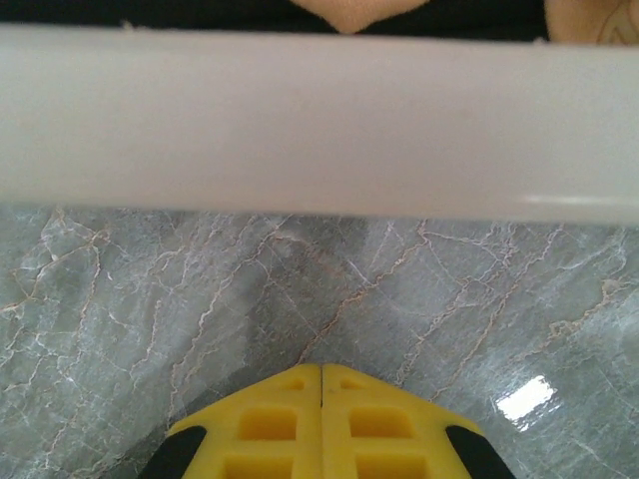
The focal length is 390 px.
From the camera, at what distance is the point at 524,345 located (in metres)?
0.137

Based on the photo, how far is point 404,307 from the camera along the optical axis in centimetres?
13.7

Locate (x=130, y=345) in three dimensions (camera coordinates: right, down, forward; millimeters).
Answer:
(-68, 39, 137)

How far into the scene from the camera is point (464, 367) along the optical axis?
0.452 feet

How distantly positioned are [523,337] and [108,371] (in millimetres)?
148

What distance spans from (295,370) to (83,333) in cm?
8.6

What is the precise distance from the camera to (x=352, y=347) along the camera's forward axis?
0.137 metres

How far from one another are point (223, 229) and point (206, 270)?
16 millimetres

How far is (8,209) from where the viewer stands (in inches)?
5.29

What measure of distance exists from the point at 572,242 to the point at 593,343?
1.46 inches

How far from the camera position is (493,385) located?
0.138 metres

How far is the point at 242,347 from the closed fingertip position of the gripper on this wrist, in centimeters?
5.3

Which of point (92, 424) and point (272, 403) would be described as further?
point (92, 424)

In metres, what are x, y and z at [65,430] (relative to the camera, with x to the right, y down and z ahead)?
(-0.093, 0.070, 0.139)

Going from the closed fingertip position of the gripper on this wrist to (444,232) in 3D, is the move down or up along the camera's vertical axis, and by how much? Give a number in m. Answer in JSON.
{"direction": "up", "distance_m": 0.037}

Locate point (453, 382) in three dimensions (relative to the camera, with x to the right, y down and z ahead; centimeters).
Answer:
(4.6, 5.2, 13.8)

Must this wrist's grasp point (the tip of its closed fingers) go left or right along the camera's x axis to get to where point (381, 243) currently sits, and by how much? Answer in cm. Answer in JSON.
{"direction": "right", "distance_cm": 2.0}

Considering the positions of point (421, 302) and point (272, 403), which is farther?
point (421, 302)

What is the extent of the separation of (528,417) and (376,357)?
5.9 cm

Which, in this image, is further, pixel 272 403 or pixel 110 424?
pixel 110 424

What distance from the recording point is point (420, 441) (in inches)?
2.49

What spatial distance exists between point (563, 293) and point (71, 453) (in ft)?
0.606

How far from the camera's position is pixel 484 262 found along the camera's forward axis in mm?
136

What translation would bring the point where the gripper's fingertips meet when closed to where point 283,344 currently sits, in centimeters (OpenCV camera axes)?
(-1.5, 0.3, 4.4)

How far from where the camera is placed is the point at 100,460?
0.139m
